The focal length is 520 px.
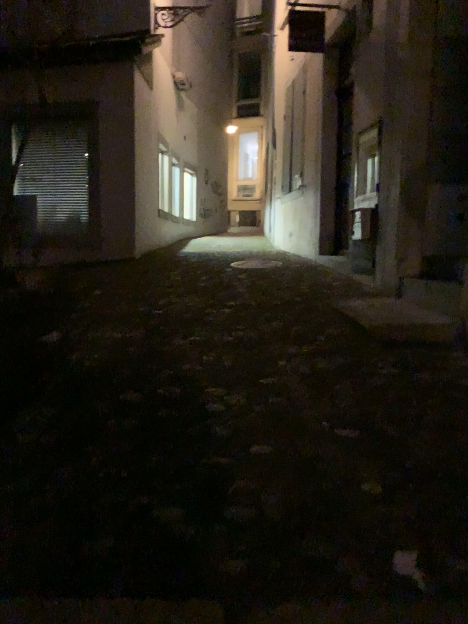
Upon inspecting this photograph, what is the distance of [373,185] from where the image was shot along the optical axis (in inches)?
195

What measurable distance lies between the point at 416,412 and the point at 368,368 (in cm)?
53

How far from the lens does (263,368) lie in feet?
9.70

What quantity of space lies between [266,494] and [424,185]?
3.48 meters

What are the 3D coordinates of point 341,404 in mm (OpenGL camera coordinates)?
(538, -495, -2564)

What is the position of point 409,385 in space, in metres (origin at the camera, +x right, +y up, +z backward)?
(0.94, -0.43, -2.75)

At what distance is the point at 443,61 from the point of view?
4340 mm

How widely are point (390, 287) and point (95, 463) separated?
11.1 ft

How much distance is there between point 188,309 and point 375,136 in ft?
7.98

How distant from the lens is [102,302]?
4355 millimetres

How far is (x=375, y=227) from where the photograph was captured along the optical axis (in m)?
4.92

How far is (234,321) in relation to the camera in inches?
150

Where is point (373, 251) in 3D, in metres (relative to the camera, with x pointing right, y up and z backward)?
(1.35, 0.52, -4.97)

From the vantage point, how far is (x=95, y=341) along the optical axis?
10.8ft

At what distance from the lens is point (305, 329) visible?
3646mm

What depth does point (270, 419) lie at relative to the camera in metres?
2.39
